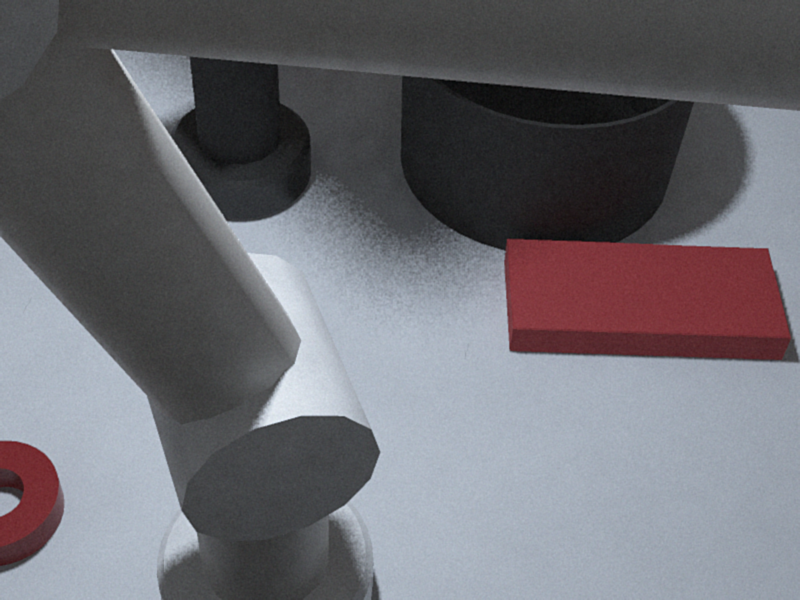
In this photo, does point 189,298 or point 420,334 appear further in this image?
point 420,334

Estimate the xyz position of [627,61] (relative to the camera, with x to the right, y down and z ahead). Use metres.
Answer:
(0.071, -0.074, 0.388)

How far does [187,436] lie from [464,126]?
1.141 feet

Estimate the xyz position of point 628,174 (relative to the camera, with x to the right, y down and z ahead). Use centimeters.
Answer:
(14.6, -8.0, 79.7)

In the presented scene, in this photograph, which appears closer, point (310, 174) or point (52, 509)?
point (52, 509)

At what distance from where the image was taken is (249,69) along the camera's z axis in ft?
2.56

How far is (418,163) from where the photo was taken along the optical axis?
84.5 centimetres

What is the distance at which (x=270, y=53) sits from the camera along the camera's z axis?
36.0cm

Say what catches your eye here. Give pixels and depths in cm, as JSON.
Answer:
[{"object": "box", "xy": [643, 300], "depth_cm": 78.5}]

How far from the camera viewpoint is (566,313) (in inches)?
30.53

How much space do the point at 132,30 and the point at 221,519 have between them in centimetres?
24.2

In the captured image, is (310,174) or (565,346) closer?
(565,346)

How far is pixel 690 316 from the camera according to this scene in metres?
0.78

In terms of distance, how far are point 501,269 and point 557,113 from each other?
16.4cm

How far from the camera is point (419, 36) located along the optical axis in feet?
1.19

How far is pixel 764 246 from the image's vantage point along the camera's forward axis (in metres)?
0.85

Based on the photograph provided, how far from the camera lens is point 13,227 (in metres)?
0.39

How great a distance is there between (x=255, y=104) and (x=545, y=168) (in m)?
0.19
